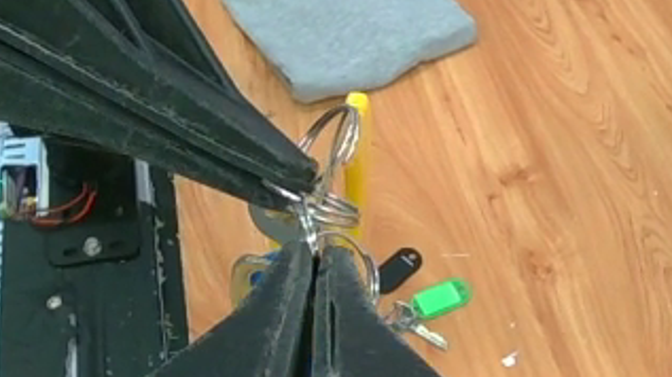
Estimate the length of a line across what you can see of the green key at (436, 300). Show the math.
Physical size ≈ 4.8 cm
Edges: (413, 310), (470, 286)
Size in pixels = sqrt((470 - 413)^2 + (310 - 286)^2) = 62 px
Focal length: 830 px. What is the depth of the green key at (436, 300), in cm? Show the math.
Distance from the camera = focal length * physical size / size in pixels = 830 * 4.8 / 62 = 64.3 cm
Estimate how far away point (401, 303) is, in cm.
62.2
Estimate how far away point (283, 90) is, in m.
0.755
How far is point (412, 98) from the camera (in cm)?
75.5
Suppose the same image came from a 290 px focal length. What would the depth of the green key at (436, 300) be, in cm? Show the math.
Distance from the camera = focal length * physical size / size in pixels = 290 * 4.8 / 62 = 22.5 cm
